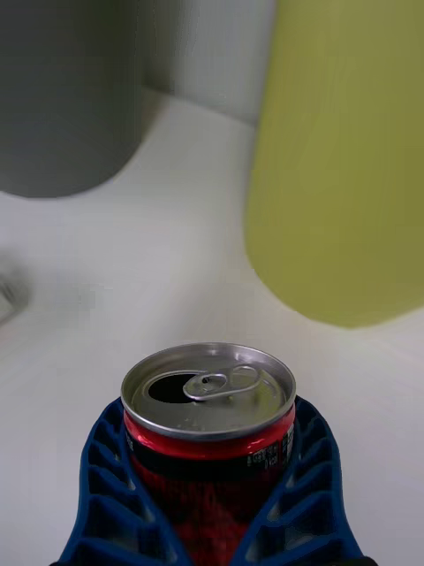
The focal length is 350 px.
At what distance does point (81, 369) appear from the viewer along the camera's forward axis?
0.752 feet

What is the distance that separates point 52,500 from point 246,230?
8.49 inches

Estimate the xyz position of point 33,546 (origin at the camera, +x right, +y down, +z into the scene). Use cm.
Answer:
(-9.8, 14.4, 18.9)

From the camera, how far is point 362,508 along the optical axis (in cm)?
21.2

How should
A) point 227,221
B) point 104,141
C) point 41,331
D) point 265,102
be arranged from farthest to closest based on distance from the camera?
point 227,221 → point 104,141 → point 41,331 → point 265,102

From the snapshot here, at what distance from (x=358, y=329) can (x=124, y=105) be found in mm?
240

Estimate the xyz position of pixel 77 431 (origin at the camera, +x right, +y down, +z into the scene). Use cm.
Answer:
(-8.3, 9.2, 21.4)

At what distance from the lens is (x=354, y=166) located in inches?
5.00

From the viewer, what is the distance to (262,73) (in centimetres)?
29.5

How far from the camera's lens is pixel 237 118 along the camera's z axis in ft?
1.105

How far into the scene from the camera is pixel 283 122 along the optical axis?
15.2 cm

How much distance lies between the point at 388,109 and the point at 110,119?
20.2 centimetres

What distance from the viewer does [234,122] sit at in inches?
13.19

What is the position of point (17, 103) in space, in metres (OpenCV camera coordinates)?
(-0.112, -0.105, 0.199)

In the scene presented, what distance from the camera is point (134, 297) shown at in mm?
253

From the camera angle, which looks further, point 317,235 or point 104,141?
point 104,141

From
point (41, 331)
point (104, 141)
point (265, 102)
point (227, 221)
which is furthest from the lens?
point (227, 221)

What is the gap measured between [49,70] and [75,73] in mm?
15

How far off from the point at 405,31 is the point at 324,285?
138 mm

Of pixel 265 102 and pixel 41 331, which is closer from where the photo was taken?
pixel 265 102

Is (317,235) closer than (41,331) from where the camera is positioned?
Yes

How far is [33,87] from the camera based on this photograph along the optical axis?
195mm
